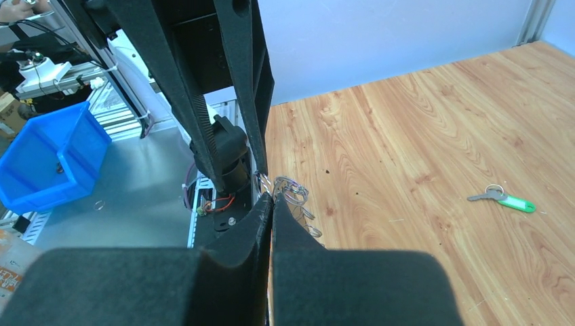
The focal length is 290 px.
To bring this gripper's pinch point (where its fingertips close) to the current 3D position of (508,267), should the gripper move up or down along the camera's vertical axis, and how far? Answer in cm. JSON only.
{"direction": "down", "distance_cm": 11.7}

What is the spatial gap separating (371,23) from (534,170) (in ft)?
1.48

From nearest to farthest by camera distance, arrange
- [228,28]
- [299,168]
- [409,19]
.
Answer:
[228,28] < [299,168] < [409,19]

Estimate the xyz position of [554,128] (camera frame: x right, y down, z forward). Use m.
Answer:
(0.476, -0.058, 0.509)

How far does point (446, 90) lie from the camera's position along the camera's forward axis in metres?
0.64

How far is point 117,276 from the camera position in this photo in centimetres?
3.1

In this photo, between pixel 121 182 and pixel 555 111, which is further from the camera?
pixel 121 182

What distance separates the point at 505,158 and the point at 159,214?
0.63 metres

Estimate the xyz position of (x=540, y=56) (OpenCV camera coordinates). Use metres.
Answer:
(0.574, -0.235, 0.650)

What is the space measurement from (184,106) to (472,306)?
40.4 cm

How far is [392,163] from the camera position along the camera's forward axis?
0.53 meters

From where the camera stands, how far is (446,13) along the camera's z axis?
26.95 inches

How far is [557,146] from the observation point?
1.582ft

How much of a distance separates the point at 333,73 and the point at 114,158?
597 mm

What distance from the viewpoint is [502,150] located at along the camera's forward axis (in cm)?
49.9

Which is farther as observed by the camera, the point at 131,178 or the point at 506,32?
the point at 506,32

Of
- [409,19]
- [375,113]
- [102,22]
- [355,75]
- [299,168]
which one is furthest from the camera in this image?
[355,75]

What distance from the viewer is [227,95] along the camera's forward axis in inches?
31.19

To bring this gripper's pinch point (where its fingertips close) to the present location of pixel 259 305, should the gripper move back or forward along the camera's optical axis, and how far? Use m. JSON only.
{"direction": "back", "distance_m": 0.094}

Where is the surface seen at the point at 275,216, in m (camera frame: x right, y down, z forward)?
(-0.003, 0.021, 0.108)

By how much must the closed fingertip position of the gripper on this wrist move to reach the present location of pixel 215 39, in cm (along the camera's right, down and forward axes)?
(-3.3, -8.9, 1.7)

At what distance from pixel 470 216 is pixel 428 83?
360 mm

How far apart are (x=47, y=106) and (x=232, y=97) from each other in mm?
965

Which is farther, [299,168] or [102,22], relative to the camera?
[299,168]

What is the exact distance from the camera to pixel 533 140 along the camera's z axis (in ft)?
1.64

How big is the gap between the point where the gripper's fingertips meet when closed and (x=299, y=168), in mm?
423

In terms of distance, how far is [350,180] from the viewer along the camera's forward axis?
0.52m
